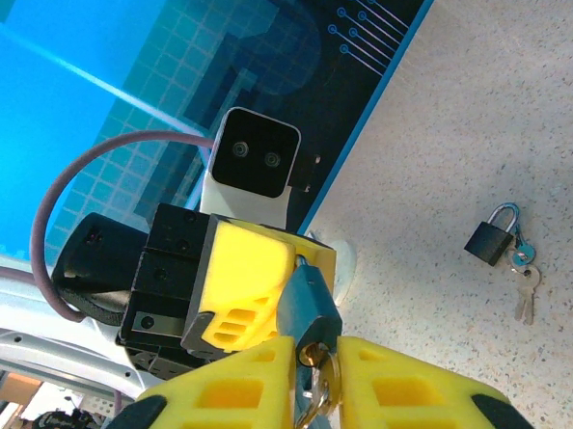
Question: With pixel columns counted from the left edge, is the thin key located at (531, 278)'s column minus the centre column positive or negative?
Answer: positive

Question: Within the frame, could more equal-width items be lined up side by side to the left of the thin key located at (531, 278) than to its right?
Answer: yes

